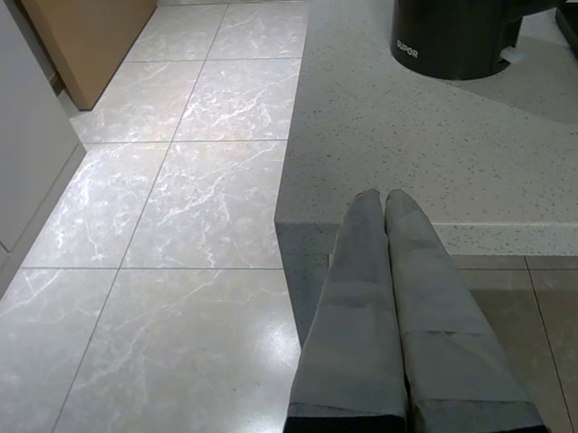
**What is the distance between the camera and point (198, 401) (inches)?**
around 46.7 inches

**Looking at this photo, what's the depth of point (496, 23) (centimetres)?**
around 45.1 centimetres

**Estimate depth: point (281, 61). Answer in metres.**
around 2.392 metres

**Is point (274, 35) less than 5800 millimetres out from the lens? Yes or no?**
yes

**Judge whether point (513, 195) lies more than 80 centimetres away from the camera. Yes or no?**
no

